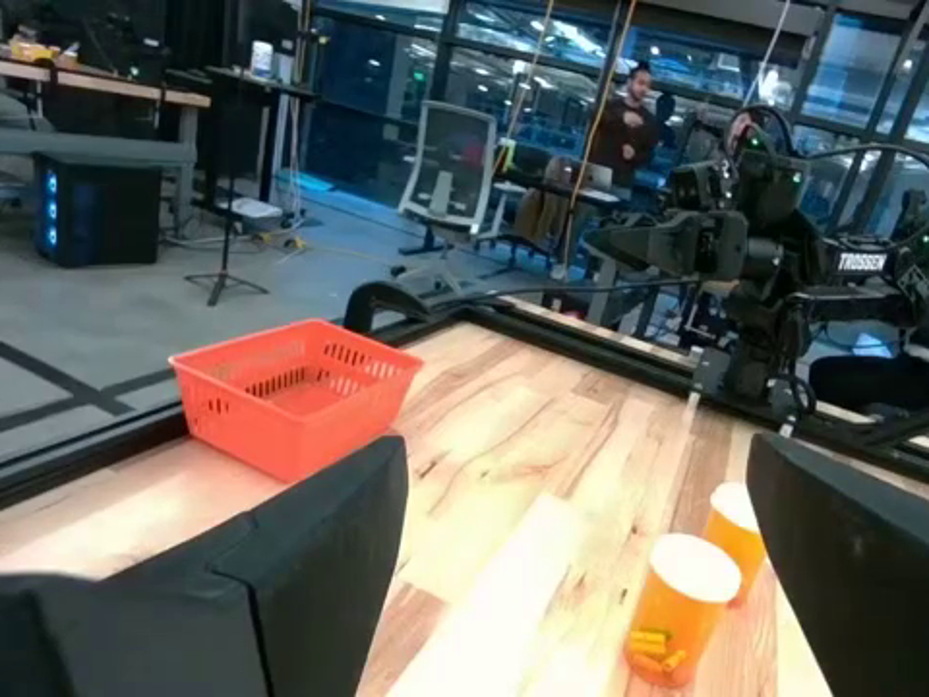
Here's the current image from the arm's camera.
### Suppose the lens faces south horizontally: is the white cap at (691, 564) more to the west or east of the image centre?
West.

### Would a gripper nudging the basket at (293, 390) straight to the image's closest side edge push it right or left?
Left.

